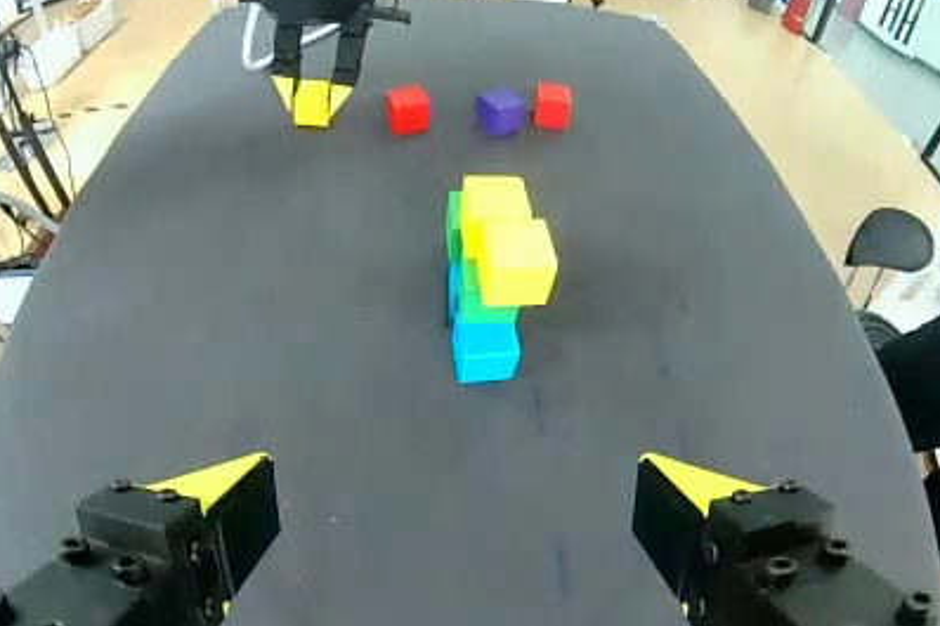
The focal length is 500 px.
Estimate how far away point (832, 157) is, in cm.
194.3
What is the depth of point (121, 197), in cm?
34.5
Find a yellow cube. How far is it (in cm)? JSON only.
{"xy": [518, 258], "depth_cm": 21.7}
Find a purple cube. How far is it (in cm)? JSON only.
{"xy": [497, 109], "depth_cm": 40.1}
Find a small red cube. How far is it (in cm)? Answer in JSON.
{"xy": [407, 102], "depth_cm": 39.7}
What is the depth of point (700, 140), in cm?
45.4
